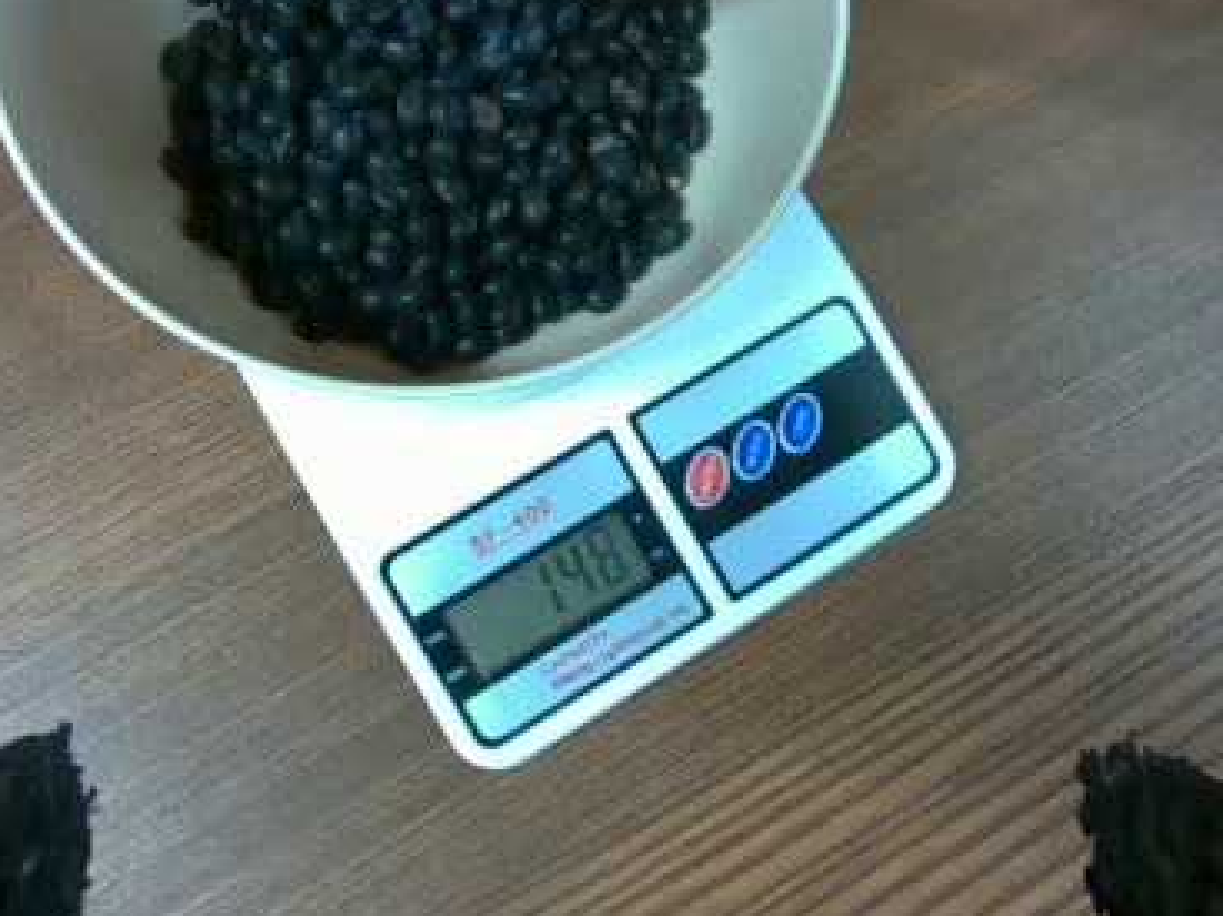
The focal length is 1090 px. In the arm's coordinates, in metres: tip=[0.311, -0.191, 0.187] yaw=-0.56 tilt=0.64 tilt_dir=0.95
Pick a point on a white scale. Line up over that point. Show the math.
White scale: pixel (621, 511)
Going straight down, the gripper lands at: (569, 684)
Offset right in the picture ≈ 0.013 m
Offset up in the picture ≈ 0.043 m
Picture right, in the arm's axes = (cos(yaw), sin(yaw)) = (cos(-0.56), sin(-0.56)) = (0.847, -0.531)
Picture up, in the arm's axes = (-sin(yaw), cos(yaw)) = (0.531, 0.847)
Move = offset right × picture right + offset up × picture up = 0.013 × (0.847, -0.531) + 0.043 × (0.531, 0.847) = (0.034, 0.030) m
Goal = tip + move = (0.311, -0.191) + (0.034, 0.030) = (0.345, -0.161) m
Length of the move = √(0.034² + 0.030²) = 0.045 m
Already lined up (within 0.02 m)? 0.045 ≥ 0.02, so no
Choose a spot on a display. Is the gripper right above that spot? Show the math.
Display: pixel (548, 597)
Going straight down, the gripper lands at: (569, 684)
Offset right in the picture ≈ -0.006 m
Offset up in the picture ≈ 0.021 m
Picture right, in the arm's axes = (cos(yaw), sin(yaw)) = (cos(-0.56), sin(-0.56)) = (0.847, -0.531)
Picture up, in the arm's axes = (-sin(yaw), cos(yaw)) = (0.531, 0.847)
Move = offset right × picture right + offset up × picture up = -0.006 × (0.847, -0.531) + 0.021 × (0.531, 0.847) = (0.006, 0.021) m
Goal = tip + move = (0.311, -0.191) + (0.006, 0.021) = (0.317, -0.170) m
Length of the move = √(0.006² + 0.021²) = 0.022 m
Lined up (within 0.02 m)? 0.022 ≥ 0.02, so no
